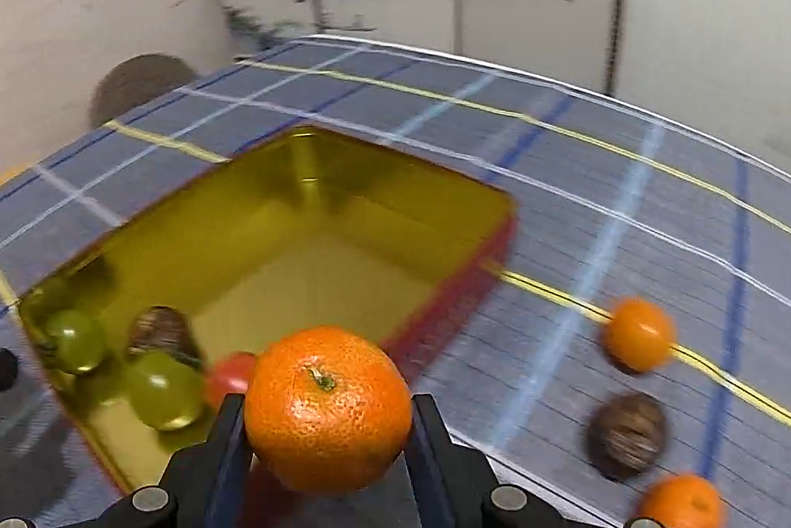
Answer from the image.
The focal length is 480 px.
| the mandarin at (328, 408) breadth | 0.038m. |
| the mandarin at (328, 408) observed depth | 0.099m. |
